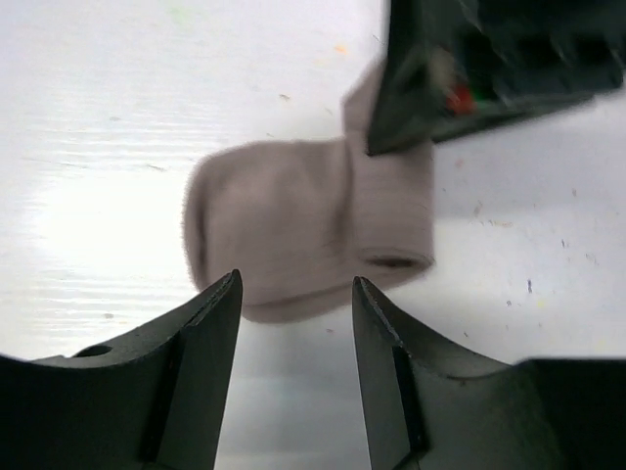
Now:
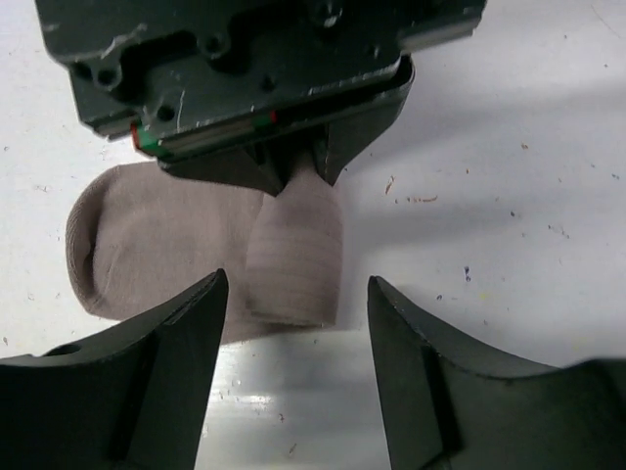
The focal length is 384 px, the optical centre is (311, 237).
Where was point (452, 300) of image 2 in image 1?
[517, 305]
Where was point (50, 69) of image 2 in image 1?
[168, 47]
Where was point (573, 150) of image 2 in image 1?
[606, 200]
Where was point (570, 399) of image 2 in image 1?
on the gripper
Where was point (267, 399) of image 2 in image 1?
hidden
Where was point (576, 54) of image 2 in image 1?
[612, 127]
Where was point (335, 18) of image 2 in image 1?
moved
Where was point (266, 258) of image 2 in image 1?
moved
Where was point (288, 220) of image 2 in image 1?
moved
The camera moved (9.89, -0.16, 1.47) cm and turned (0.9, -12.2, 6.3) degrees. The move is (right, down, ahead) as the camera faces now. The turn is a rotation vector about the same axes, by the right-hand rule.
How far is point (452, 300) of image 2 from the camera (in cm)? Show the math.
Same point in image 1: (517, 305)
Lens distortion: small
With the camera's turn undone = (517, 305) rotated by (-0.9, 12.2, -6.3) degrees = (647, 291)
Parallax in x = 647 - 452 = 195 px
Pixels from centre = 647 - 311 = 336 px
Depth = (focal length * move right - pixels from centre * move ahead) / parallax = (384 * 9.89 - 336 * 1.47) / 195 = (3797.76 - 493.92) / 195 = 3303.84 / 195 = 16.9 cm
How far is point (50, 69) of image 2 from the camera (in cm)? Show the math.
Same point in image 1: (168, 47)
Lens distortion: small
With the camera's turn undone = (168, 47) rotated by (-0.9, 12.2, -6.3) degrees = (238, 77)
Parallax in x = 238 - 50 = 188 px
Pixels from centre = 238 - 311 = -73 px
Depth = (focal length * move right - pixels from centre * move ahead) / parallax = (384 * 9.89 - (-73) * 1.47) / 188 = (3797.76 - (-107.31)) / 188 = 3905.07 / 188 = 20.8 cm
